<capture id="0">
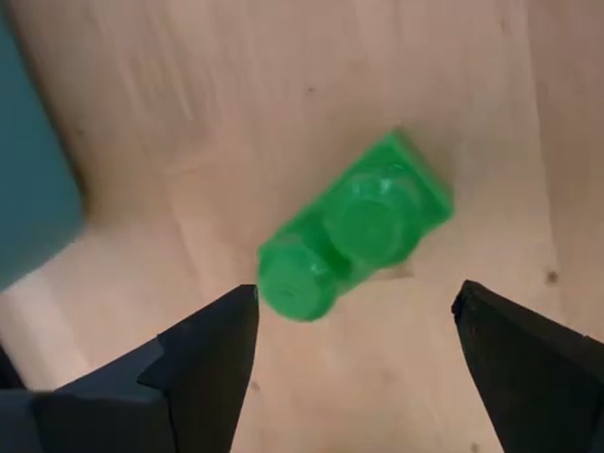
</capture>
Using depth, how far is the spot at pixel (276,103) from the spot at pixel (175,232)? 7.2 centimeters
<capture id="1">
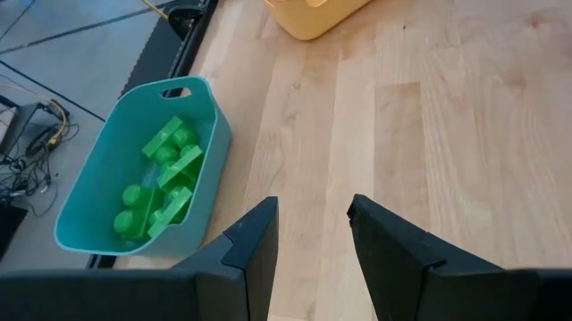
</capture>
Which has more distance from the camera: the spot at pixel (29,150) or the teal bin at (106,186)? the spot at pixel (29,150)
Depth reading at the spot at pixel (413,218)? 25.2 centimeters
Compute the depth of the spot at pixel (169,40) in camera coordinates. 224.6 centimeters
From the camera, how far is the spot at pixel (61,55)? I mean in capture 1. 283.8 centimeters
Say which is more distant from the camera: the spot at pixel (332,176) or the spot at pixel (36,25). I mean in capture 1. the spot at pixel (36,25)
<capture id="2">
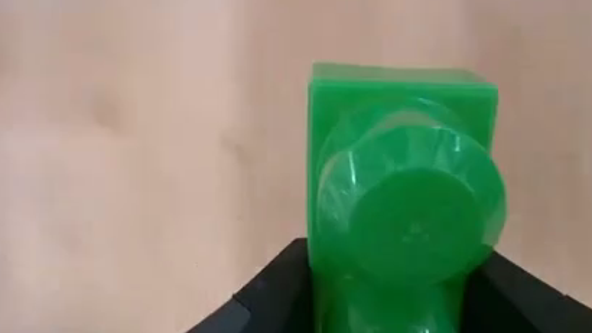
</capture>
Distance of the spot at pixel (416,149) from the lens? 7.0 centimeters
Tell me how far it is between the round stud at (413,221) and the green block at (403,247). 0.5 centimeters
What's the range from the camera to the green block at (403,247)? 7.2 centimeters
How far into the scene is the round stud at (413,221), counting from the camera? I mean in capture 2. 7.1 centimeters
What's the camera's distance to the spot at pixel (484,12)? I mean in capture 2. 14.6 centimeters
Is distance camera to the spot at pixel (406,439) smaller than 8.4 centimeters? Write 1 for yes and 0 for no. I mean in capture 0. 0
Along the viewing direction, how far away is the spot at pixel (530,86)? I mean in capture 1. 27.2 centimeters
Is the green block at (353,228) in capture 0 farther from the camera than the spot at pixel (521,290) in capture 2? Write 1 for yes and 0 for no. 1
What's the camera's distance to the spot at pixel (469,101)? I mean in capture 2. 8.4 centimeters
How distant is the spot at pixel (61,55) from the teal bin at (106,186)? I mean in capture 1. 341.0 centimeters
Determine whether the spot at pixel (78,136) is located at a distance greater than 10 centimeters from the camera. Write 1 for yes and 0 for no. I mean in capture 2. 1
